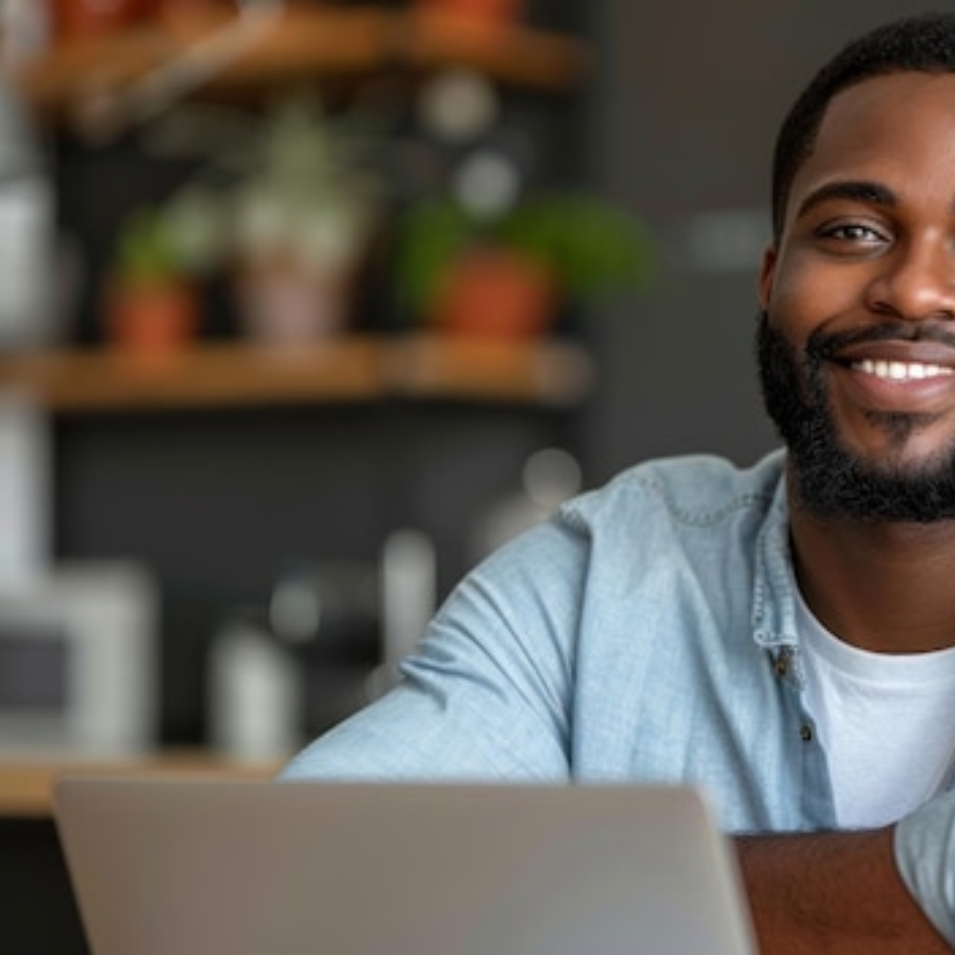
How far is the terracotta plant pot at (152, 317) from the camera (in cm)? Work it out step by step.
Opposite edges: (106, 317), (199, 317)
True span ≈ 16.6 cm
Span in the image = 199 - 106 = 93 px
Focal length ≈ 2840 px
Depth = focal length * true span / span in the image = 2840 * 16.6 / 93 = 506.9 cm
